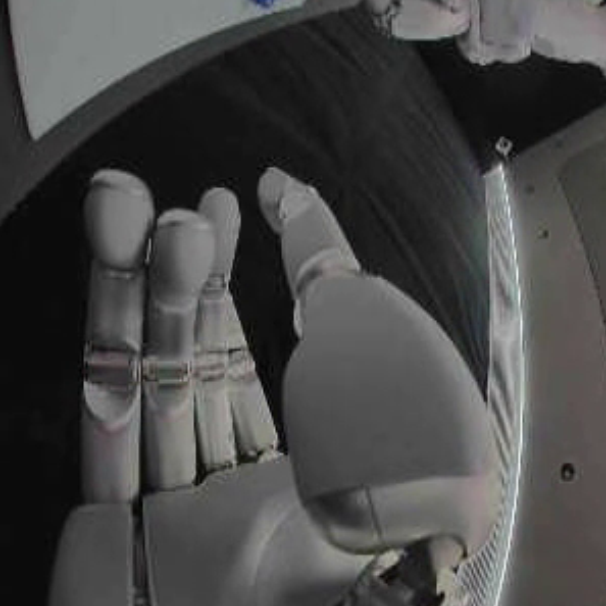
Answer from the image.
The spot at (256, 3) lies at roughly 0.211 metres from the camera.
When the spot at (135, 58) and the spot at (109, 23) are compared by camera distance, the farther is the spot at (135, 58).
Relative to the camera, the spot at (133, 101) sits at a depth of 0.205 metres.
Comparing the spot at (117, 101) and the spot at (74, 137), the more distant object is the spot at (117, 101).
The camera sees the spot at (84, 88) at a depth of 0.126 metres.
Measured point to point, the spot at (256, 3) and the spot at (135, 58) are 0.138 metres apart.
